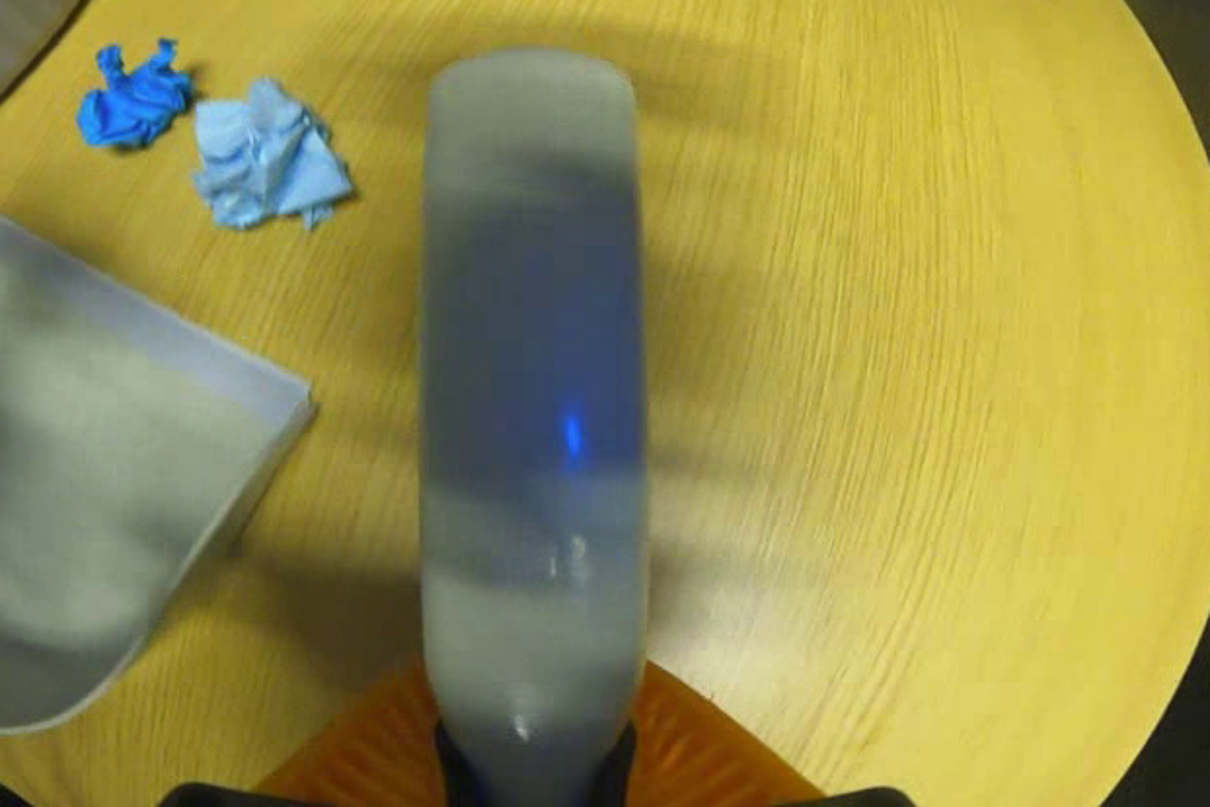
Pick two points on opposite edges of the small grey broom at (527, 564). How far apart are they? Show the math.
True size ~ 3.4 cm
Endpoints: (421, 566), (647, 563)
Size in pixels = sqrt((647 - 421)**2 + (566 - 563)**2) = 226 px
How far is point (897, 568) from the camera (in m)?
0.167
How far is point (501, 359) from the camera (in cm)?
8.6
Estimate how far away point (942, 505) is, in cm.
17.0
